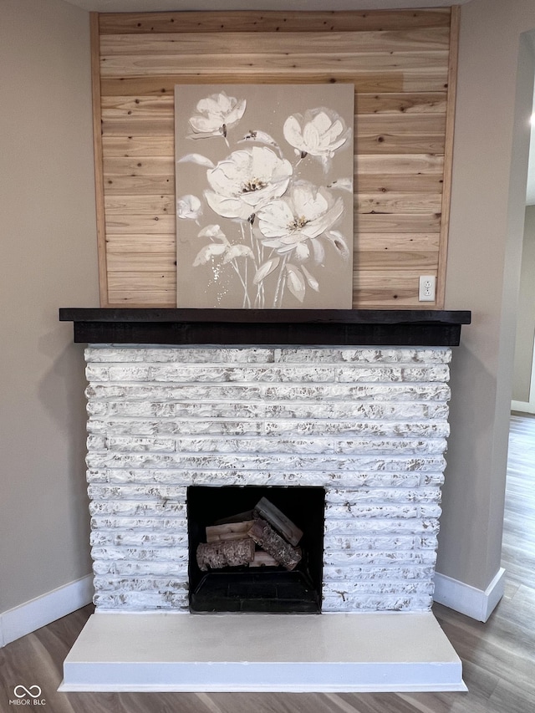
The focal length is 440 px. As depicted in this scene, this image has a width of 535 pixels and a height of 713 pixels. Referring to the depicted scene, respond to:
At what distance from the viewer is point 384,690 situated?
158cm

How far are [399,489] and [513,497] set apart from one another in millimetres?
1805

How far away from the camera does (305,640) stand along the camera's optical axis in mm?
1675

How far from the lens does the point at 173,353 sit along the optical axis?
1726mm

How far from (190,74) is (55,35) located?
542 millimetres

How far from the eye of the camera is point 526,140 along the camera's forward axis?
1.82 m

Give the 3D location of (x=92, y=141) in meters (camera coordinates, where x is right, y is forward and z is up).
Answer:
(-0.75, 1.89, 0.92)

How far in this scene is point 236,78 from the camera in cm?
185

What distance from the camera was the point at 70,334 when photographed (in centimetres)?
190

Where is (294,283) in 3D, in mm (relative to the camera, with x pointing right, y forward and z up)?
(117, 1896, 314)

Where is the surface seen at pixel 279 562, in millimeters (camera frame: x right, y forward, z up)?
(56, 2033, -955)

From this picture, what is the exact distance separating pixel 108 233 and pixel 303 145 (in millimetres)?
924

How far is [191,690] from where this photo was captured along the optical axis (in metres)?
1.57

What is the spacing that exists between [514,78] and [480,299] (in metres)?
0.85

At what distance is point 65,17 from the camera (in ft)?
5.85

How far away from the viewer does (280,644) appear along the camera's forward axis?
165 centimetres

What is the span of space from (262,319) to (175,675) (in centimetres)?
131

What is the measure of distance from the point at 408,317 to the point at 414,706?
1.35 metres
